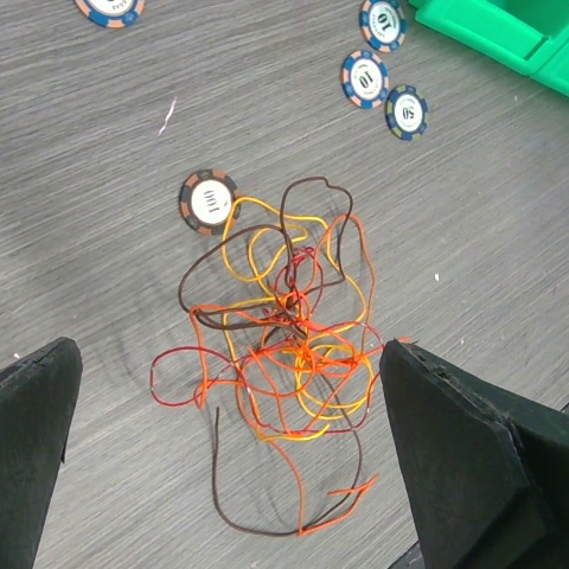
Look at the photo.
Q: How far to go forward till I'm level with the poker chip located at (364, 70) (cm)?
A: 26.5cm
Q: In order to align with the poker chip located at (364, 70), should the arm translate left or right?
A: Right
